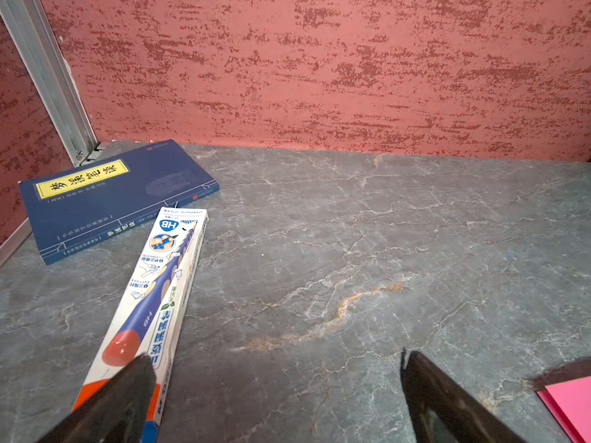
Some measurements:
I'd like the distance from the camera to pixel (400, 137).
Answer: 46.2cm
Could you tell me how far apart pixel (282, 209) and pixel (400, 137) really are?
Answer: 27.6cm
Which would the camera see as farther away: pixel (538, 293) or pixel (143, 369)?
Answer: pixel (538, 293)
